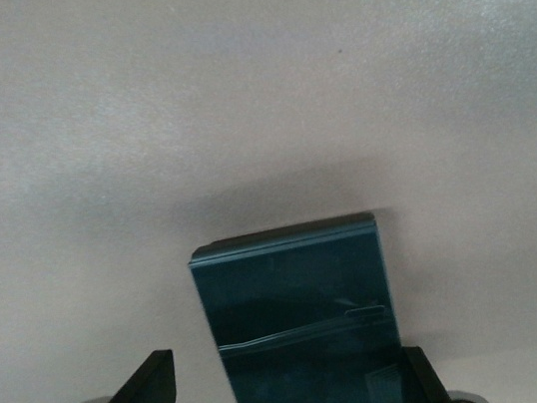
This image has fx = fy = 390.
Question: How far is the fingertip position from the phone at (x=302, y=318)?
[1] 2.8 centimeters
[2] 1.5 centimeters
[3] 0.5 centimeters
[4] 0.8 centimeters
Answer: [1]

